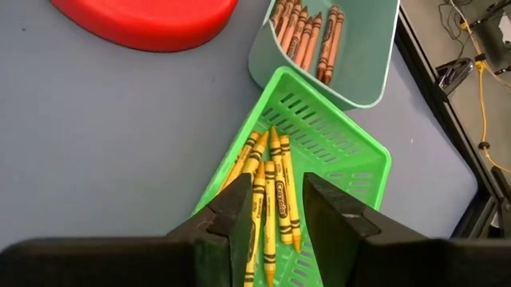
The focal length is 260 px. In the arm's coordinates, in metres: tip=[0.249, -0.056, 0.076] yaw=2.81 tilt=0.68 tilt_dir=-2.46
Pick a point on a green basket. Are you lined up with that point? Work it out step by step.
Green basket: pixel (336, 151)
Going straight down, the gripper lands at: (221, 192)
Offset right in the image ~ 0.089 m
Offset up in the image ~ 0.033 m
Image right, in the arm's axes = (cos(yaw), sin(yaw)) = (cos(2.81), sin(2.81)) = (-0.946, 0.326)
Image up, in the arm's axes = (-sin(yaw), cos(yaw)) = (-0.326, -0.946)
Move = offset right * image right + offset up * image up = 0.089 * (-0.946, 0.326) + 0.033 * (-0.326, -0.946) = (-0.095, -0.002) m
Goal = tip + move = (0.249, -0.056) + (-0.095, -0.002) = (0.154, -0.058) m
Length of the move = sqrt((-0.095)**2 + (-0.002)**2) = 0.095 m
Lined up (within 0.02 m)? 0.095 >= 0.02, so no
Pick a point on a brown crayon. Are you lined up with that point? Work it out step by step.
Brown crayon: pixel (332, 16)
Going straight down, the gripper lands at: (221, 192)
Offset right in the image ~ 0.109 m
Offset up in the image ~ 0.177 m
Image right, in the arm's axes = (cos(yaw), sin(yaw)) = (cos(2.81), sin(2.81)) = (-0.946, 0.326)
Image up, in the arm's axes = (-sin(yaw), cos(yaw)) = (-0.326, -0.946)
Move = offset right * image right + offset up * image up = 0.109 * (-0.946, 0.326) + 0.177 * (-0.326, -0.946) = (-0.161, -0.132) m
Goal = tip + move = (0.249, -0.056) + (-0.161, -0.132) = (0.088, -0.188) m
Length of the move = sqrt((-0.161)**2 + (-0.132)**2) = 0.208 m
Lined up (within 0.02 m)? 0.208 >= 0.02, so no
